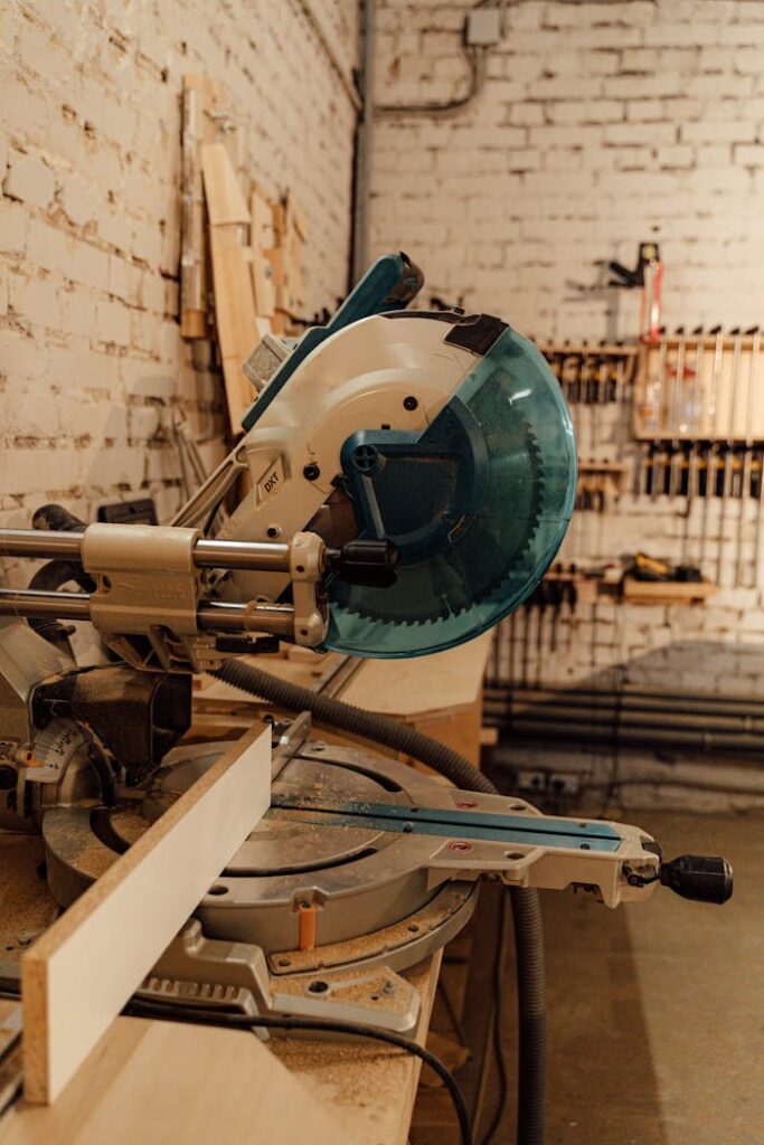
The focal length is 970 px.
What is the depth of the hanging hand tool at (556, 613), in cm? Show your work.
Opposite edges: (553, 567), (556, 647)
True size across the line of sight ≈ 33.7 cm
Size in pixels = √((556 − 553)² + (647 − 567)²) = 80 px
Distance = focal length × true size / size in pixels = 970 × 33.7 / 80 = 408.6 cm
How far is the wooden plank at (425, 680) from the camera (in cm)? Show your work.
Opposite edges: (340, 699), (487, 665)
True size across the line of sight ≈ 35.0 cm
Size in pixels = √((487 − 340)² + (699 − 665)²) = 151 px
Distance = focal length × true size / size in pixels = 970 × 35.0 / 151 = 224.8 cm
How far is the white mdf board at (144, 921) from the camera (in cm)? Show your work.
Opposite edges: (270, 727), (24, 1068)
True size across the line of sight ≈ 33.8 cm
Size in pixels = √((270 − 24)² + (1068 − 727)²) = 420 px
Distance = focal length × true size / size in pixels = 970 × 33.8 / 420 = 78.1 cm
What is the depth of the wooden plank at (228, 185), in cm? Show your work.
Opposite edges: (214, 143), (231, 227)
True size across the line of sight ≈ 20.4 cm
Size in pixels = √((231 − 214)² + (227 − 143)²) = 86 px
Distance = focal length × true size / size in pixels = 970 × 20.4 / 86 = 230.1 cm
